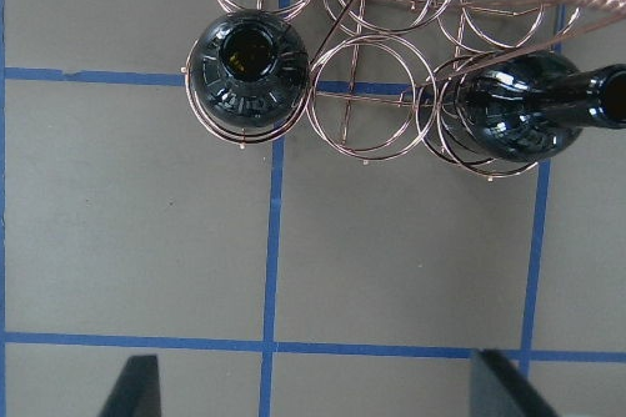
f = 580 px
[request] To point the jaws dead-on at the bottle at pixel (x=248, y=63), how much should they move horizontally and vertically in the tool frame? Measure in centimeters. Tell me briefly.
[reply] You'd move 2.1 centimeters to the left and 9.1 centimeters up.
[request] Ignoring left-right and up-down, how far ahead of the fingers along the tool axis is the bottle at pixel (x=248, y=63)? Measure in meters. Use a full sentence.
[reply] The axial distance from the jaws to the bottle at pixel (x=248, y=63) is 0.099 meters.
